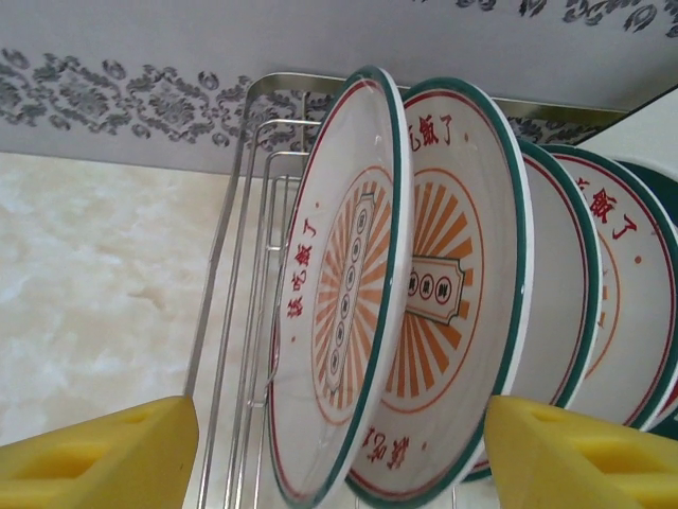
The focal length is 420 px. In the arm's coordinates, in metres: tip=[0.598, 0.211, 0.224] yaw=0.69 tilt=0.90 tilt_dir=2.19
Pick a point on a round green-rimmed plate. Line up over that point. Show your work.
Round green-rimmed plate: at (655, 177)
Going straight down, the gripper lands at: (314, 444)
Offset right in the picture ≈ 0.160 m
Offset up in the picture ≈ 0.114 m
Picture right, in the arm's axes = (cos(yaw), sin(yaw)) = (cos(0.69), sin(0.69)) = (0.771, 0.637)
Picture up, in the arm's axes = (-sin(yaw), cos(yaw)) = (-0.637, 0.771)
Move = offset right × picture right + offset up × picture up = 0.160 × (0.771, 0.637) + 0.114 × (-0.637, 0.771) = (0.051, 0.190) m
Target = tip + move = (0.598, 0.211) + (0.051, 0.190) = (0.649, 0.401) m
Distance to move = √(0.051² + 0.190²) = 0.197 m
Lined up before moving (within 0.02 m)? 0.197 ≥ 0.02, so no
